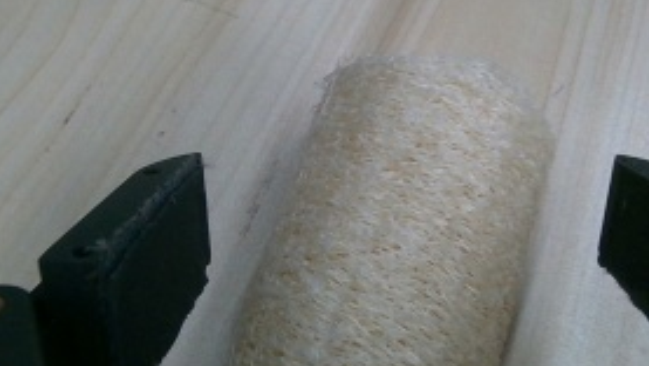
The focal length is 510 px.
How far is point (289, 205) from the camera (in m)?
0.095
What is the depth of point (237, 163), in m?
0.135
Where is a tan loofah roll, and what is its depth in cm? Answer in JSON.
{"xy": [404, 245], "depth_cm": 8.0}
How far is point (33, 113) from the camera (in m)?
0.139
